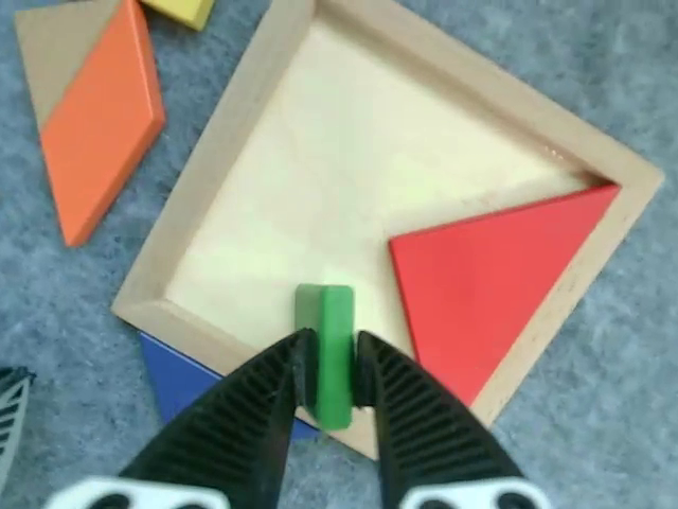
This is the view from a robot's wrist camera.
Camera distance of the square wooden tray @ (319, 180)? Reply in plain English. The range from the camera to the square wooden tray @ (319, 180) is 6 inches.
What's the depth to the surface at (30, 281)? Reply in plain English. The z-distance from the camera to the surface at (30, 281) is 6 inches.
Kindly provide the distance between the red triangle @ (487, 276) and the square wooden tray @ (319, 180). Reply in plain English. The distance separating the red triangle @ (487, 276) and the square wooden tray @ (319, 180) is roughly 2 inches.
